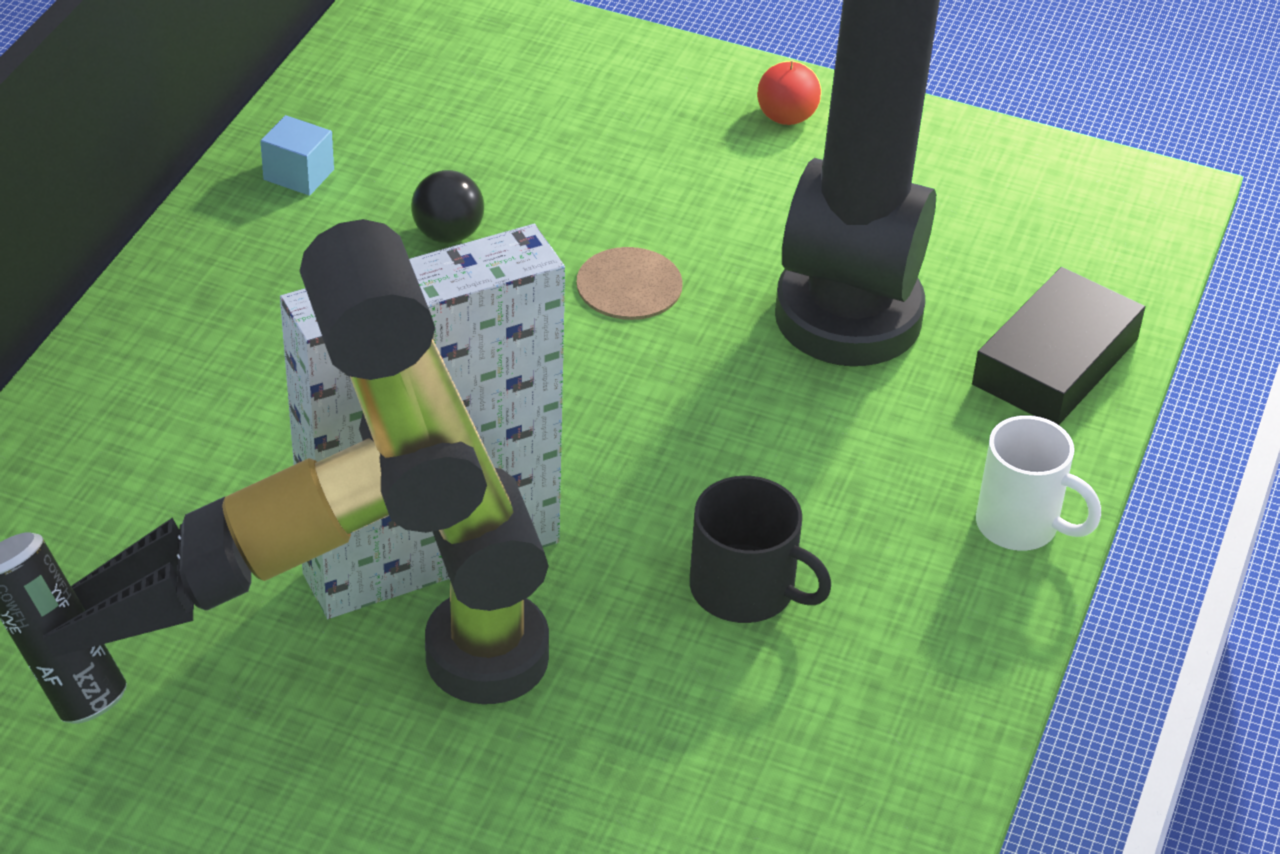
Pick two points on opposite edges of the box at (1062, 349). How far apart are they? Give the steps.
Real span ≈ 9.5 cm
Opposite edges: (1019, 309), (1098, 382)
Span in pixels = √((1098 − 1019)² + (382 − 309)²) = 108 px
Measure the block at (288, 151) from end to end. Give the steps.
Real span ≈ 7.4 cm
Opposite edges: (260, 142), (333, 167)
Span in pixels = √((333 − 260)² + (167 − 142)²) = 77 px
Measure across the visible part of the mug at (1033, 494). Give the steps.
Real span ≈ 10.6 cm
Opposite edges: (1013, 417), (1046, 543)
Span in pixels = √((1046 − 1013)² + (543 − 417)²) = 130 px
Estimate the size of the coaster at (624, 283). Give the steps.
Real span ≈ 9.4 cm
Opposite edges: (577, 283), (681, 283)
Span in pixels = 681 − 577 = 104 px
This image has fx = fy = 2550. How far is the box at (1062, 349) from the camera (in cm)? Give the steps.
Depth = focal length × real span / span in pixels = 2550 × 9.5 / 108 = 224.3 cm
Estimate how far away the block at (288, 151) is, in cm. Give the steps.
Depth = focal length × real span / span in pixels = 2550 × 7.4 / 77 = 245.1 cm
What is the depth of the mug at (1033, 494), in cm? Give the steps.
Depth = focal length × real span / span in pixels = 2550 × 10.6 / 130 = 207.9 cm
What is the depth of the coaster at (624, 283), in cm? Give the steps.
Depth = focal length × real span / span in pixels = 2550 × 9.4 / 104 = 230.5 cm
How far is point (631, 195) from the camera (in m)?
2.39
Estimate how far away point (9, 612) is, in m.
1.77
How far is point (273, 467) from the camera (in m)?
2.12
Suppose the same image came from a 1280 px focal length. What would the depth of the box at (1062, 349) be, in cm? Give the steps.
Depth = focal length × real span / span in pixels = 1280 × 9.5 / 108 = 112.6 cm
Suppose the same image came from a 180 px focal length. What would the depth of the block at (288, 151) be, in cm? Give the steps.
Depth = focal length × real span / span in pixels = 180 × 7.4 / 77 = 17.3 cm
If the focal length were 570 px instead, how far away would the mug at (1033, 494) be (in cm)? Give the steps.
Depth = focal length × real span / span in pixels = 570 × 10.6 / 130 = 46.5 cm
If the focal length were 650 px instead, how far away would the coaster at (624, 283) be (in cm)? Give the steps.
Depth = focal length × real span / span in pixels = 650 × 9.4 / 104 = 58.8 cm
